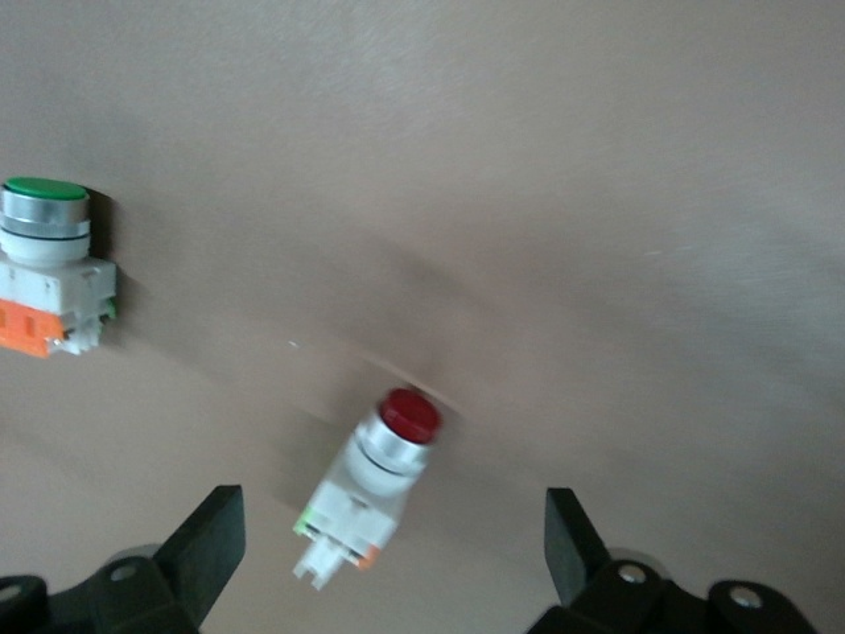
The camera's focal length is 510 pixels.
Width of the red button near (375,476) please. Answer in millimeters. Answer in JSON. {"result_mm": 32}
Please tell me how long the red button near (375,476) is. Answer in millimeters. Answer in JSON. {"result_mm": 86}
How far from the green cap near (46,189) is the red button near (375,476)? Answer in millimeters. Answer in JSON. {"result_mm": 159}
